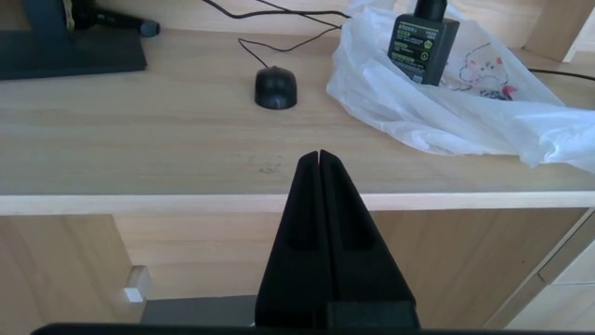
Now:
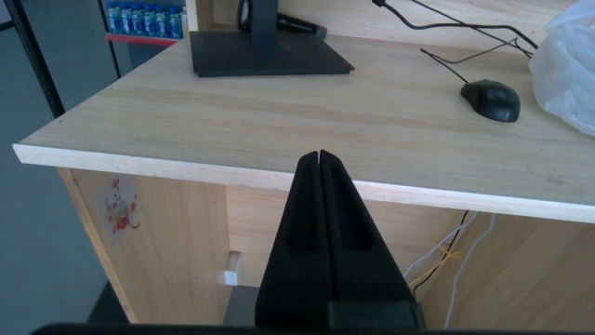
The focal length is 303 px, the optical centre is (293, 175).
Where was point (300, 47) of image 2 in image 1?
[102, 46]
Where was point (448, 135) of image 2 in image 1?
[189, 127]
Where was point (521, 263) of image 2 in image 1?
[391, 242]
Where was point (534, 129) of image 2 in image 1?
[297, 113]
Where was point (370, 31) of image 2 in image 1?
[209, 24]
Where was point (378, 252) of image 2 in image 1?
on the gripper
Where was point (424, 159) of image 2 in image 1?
[129, 155]
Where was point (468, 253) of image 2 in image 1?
hidden
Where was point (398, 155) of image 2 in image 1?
[101, 154]
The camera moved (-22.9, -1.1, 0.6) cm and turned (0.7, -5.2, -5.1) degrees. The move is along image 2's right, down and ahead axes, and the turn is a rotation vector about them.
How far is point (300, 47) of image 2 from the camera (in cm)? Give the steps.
Same point in image 1: (102, 46)
Lens distortion: small
Corrected for the turn = (102, 46) rotated by (-0.7, 5.2, 5.1) degrees = (150, 42)
Parallax in x = 150 − 300 = -150 px
Pixels from centre = 150 − 293 = -143 px
Depth = (focal length × move right − pixels from centre × move ahead) / parallax = (303 × (-22.9) − (-143) × 0.6) / (-150) = (-6938.7 − (-85.8)) / (-150) = -6852.9 / (-150) = 45.7 cm
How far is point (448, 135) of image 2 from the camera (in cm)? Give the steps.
Same point in image 1: (189, 127)
Lens distortion: small
Corrected for the turn = (189, 127) rotated by (-0.7, 5.2, 5.1) degrees = (223, 124)
Parallax in x = 223 − 448 = -225 px
Pixels from centre = 223 − 293 = -70 px
Depth = (focal length × move right − pixels from centre × move ahead) / parallax = (303 × (-22.9) − (-70) × 0.6) / (-225) = (-6938.7 − (-42)) / (-225) = -6896.7 / (-225) = 30.7 cm
